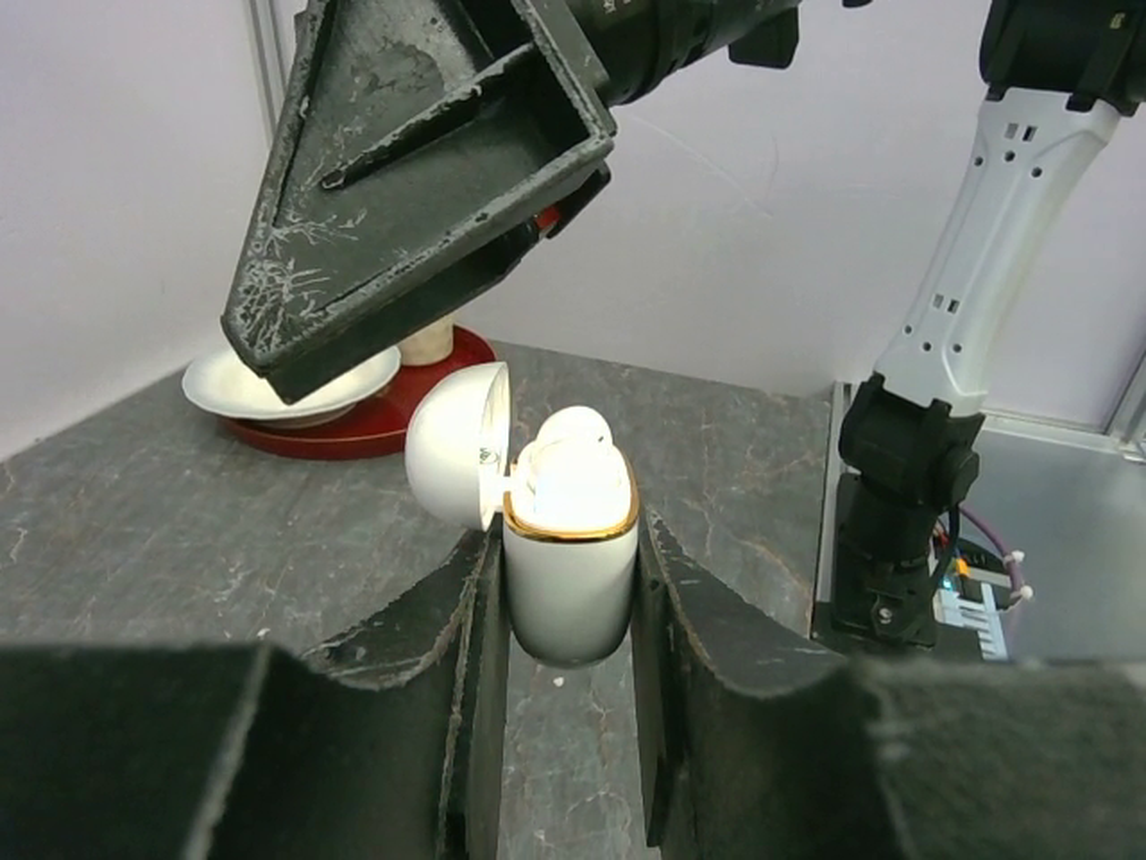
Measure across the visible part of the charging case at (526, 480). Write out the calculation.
Physical span: about 5.3 cm
Edge pixels: (452, 376), (628, 624)
Span in pixels = sqrt((628 - 452)^2 + (624 - 376)^2) = 304 px
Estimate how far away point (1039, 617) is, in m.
0.51
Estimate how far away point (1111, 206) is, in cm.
65.2
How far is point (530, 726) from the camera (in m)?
0.42
